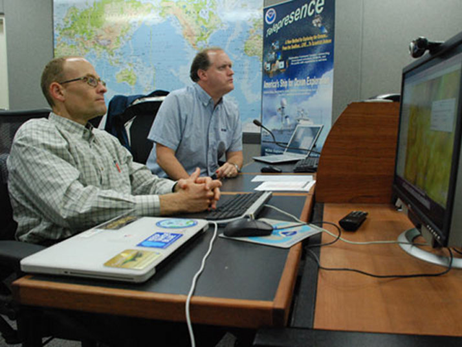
**What's your best estimate of how long the white paper at pixel (282, 178) is? [centimeters]**
I'd guess 24.7 cm.

**How long does the silver laptop at pixel (116, 248) measure from end to end? [centimeters]**
My estimate is 38.3 cm.

**Along the viewing direction, how far away is the silver laptop at pixel (116, 248)? [centimeters]**
The silver laptop at pixel (116, 248) sits about 100.5 cm away.

